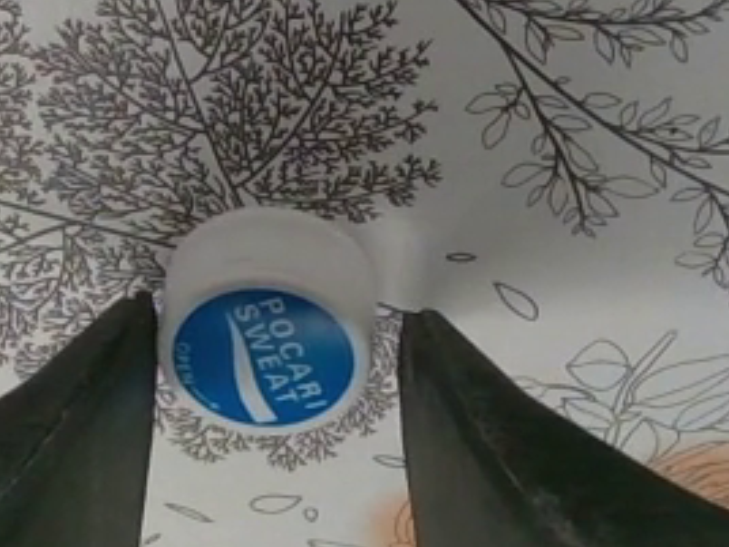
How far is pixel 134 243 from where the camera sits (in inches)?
5.91

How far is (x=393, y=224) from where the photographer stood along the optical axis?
0.485 ft

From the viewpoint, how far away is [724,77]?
13.4 cm

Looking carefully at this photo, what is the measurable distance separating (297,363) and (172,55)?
42mm

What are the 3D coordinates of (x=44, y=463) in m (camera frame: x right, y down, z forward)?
(-0.026, 0.016, 0.088)

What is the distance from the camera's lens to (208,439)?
17.4cm

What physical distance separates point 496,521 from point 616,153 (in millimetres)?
71

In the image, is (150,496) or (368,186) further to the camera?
(150,496)

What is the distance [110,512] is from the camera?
109 millimetres

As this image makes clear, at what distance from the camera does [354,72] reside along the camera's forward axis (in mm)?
134

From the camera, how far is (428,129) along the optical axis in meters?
0.14

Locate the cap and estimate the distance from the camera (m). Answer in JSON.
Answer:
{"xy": [262, 352], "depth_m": 0.135}

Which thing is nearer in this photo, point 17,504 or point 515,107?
point 17,504

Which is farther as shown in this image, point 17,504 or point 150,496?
point 150,496

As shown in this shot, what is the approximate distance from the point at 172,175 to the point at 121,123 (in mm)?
10

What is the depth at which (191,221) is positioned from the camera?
0.485 feet

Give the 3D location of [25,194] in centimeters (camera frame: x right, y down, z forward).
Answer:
(-4.7, -1.1, 14.5)

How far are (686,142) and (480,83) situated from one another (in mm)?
28
